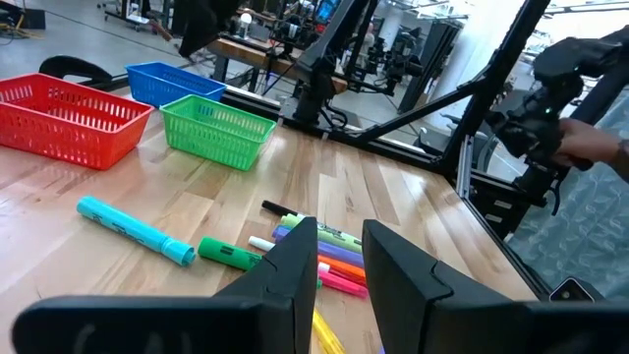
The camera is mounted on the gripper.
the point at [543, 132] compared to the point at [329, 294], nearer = the point at [329, 294]
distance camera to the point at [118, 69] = 2.53 meters
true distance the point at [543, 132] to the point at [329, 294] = 0.38 meters
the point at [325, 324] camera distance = 0.28 meters
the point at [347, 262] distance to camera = 0.36 meters
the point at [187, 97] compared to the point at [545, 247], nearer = the point at [187, 97]
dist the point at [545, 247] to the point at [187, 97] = 2.81 meters
